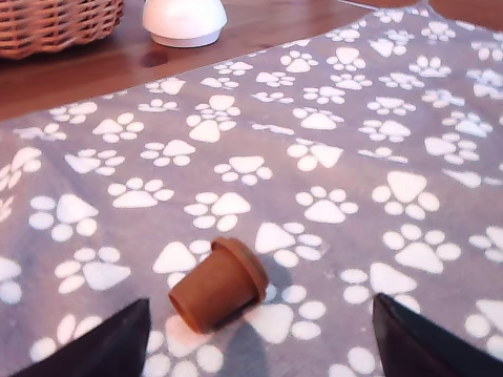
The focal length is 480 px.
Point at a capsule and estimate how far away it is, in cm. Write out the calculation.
Location: (217, 286)
Edge pixels: (179, 314), (256, 256)
Span in the image = √((256 - 179)² + (314 - 256)²) = 96 px
Real span ≈ 3.7 cm
Depth = focal length × real span / span in the image = 480 × 3.7 / 96 = 18.5 cm
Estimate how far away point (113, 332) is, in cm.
10.9
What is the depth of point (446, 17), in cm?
63.2
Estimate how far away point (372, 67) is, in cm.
41.6
